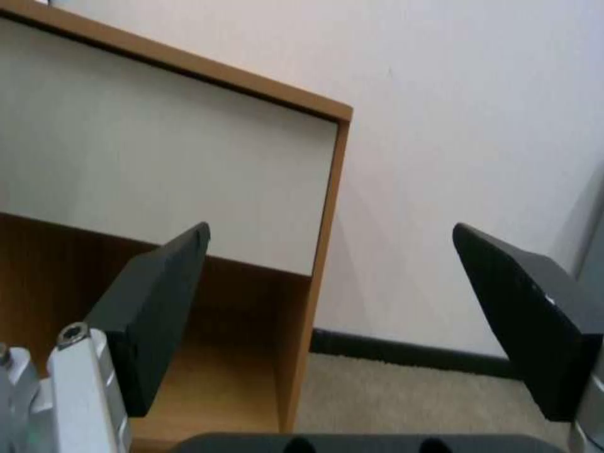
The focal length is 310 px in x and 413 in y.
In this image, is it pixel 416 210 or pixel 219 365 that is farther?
pixel 416 210

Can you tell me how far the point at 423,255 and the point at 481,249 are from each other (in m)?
0.728

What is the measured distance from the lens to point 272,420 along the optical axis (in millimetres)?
476

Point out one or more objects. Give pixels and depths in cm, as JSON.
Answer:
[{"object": "table", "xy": [170, 177], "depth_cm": 33.7}]

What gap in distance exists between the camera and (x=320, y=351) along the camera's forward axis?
790 millimetres

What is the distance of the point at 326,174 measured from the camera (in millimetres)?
364

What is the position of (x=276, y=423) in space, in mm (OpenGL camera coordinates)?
(-40, -228, -474)

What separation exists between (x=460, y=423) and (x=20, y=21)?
2.959ft

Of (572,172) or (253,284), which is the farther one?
(572,172)

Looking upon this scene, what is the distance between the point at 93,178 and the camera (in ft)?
1.067

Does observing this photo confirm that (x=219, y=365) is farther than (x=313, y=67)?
No

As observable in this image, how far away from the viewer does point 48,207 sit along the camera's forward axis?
0.326 m

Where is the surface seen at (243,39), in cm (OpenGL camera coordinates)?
(-11.8, 28.3, -61.8)

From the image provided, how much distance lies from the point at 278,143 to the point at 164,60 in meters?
0.129

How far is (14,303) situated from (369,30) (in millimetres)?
691

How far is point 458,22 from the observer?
673 millimetres

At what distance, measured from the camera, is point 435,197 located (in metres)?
0.755

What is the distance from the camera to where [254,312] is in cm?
70.5
